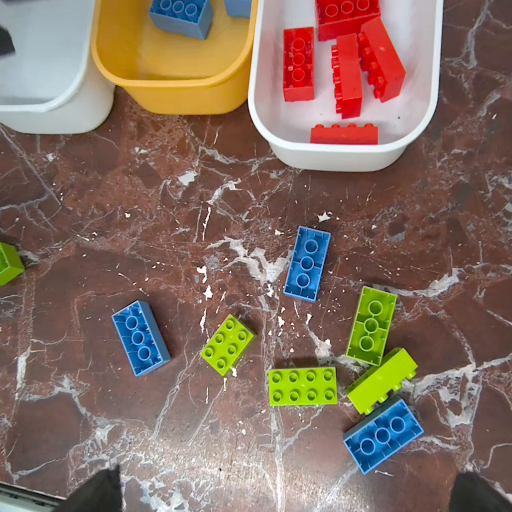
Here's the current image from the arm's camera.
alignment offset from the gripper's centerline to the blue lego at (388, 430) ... 9.8cm to the right, 14.9cm down.
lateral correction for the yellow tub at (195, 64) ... Left.
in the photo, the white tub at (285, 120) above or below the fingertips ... Above.
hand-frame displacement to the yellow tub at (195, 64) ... 9.2cm to the left, 13.3cm up, 39.3cm forward.
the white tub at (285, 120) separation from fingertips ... 35.0cm.
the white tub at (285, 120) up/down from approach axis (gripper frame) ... 8.0cm up.
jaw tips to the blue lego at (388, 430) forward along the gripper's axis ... 15.5cm.
